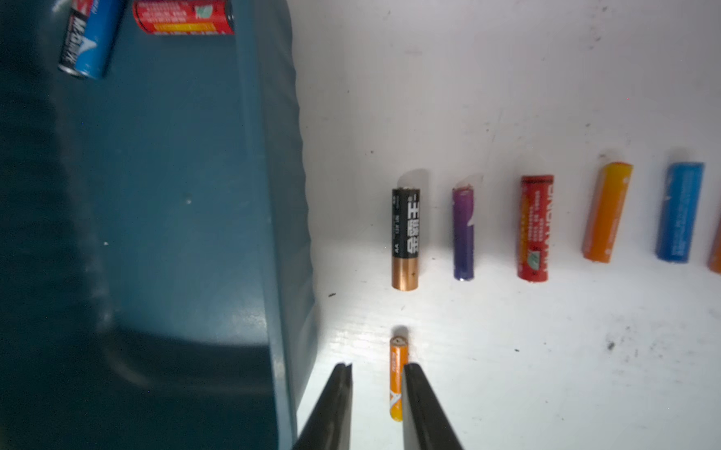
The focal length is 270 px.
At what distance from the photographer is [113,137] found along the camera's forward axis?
0.510 ft

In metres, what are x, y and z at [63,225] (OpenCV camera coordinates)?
(-0.169, 0.000, 0.162)

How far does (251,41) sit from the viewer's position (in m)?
0.08

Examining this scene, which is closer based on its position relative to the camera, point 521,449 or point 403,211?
point 403,211

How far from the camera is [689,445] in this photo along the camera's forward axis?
13.9 cm

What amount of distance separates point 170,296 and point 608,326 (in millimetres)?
241

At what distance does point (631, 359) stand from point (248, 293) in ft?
0.68

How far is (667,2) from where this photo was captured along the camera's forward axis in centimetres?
11.2

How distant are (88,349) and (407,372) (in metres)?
0.20

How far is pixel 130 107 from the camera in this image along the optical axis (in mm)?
151

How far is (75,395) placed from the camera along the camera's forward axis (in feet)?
0.51

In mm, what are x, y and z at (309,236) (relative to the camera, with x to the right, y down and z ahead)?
(-27, 6, 147)

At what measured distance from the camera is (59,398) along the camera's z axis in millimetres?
151

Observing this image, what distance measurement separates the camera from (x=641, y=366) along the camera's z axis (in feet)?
0.45

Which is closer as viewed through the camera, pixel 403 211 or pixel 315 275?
pixel 403 211

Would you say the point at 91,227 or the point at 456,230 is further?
the point at 91,227

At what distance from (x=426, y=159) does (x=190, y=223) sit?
5.23 inches
